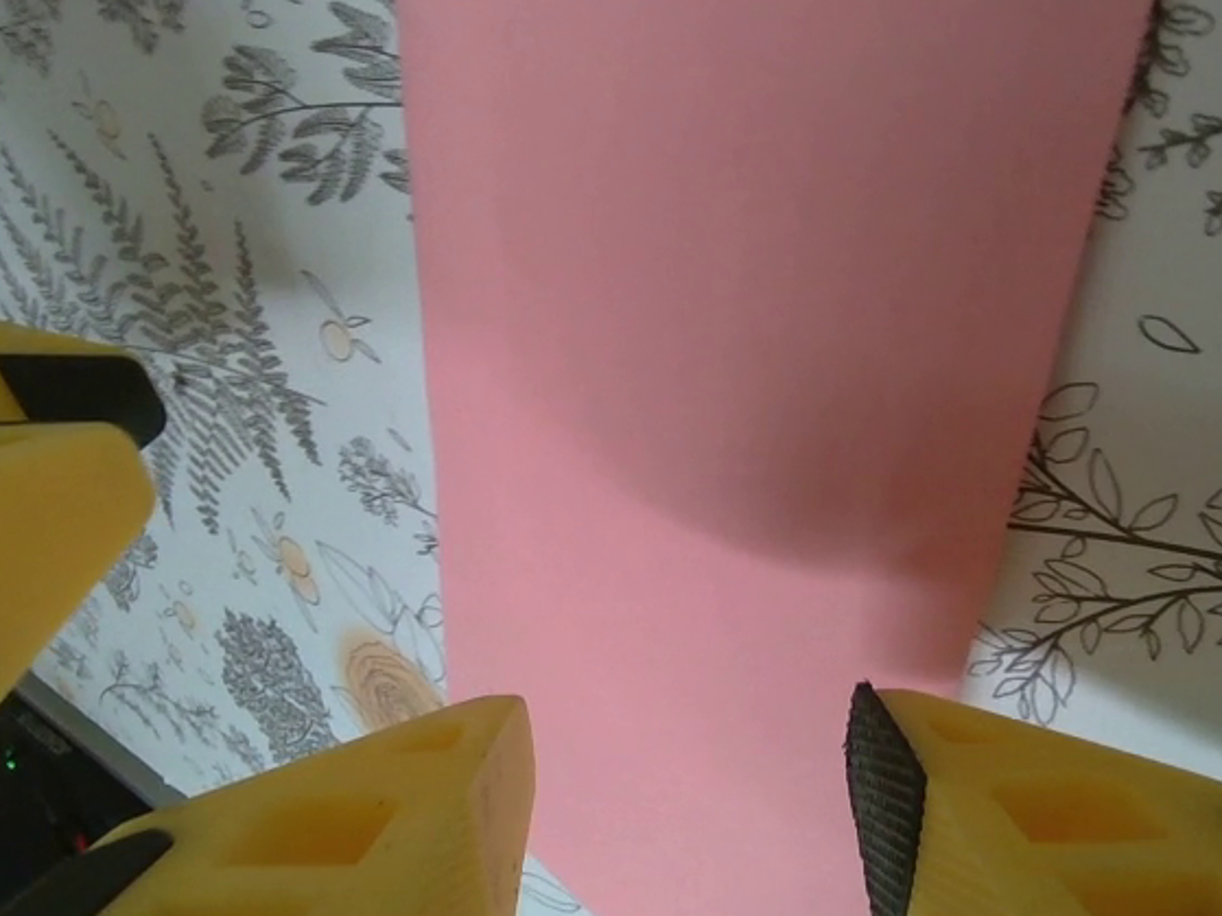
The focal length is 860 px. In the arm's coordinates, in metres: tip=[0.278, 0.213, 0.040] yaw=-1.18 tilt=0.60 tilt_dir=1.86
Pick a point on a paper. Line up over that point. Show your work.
Paper: pixel (768, 274)
Spot straight below the gripper: (810, 602)
Error right in the picture: about -0.008 m
Error up in the picture: about 0.044 m
Picture right, in the arm's axes = (cos(yaw), sin(yaw)) = (cos(-1.18), sin(-1.18)) = (0.381, -0.925)
Picture up, in the arm's axes = (-sin(yaw), cos(yaw)) = (0.925, 0.381)
Move = error right * picture right + error up * picture up = -0.008 * (0.381, -0.925) + 0.044 * (0.925, 0.381) = (0.038, 0.024) m
Target = tip + move = (0.278, 0.213) + (0.038, 0.024) = (0.316, 0.237) m
Length of the move = sqrt(0.038^2 + 0.024^2) = 0.045 m
Lined up to begin with (within 0.02 m)? 0.045 >= 0.02, so no
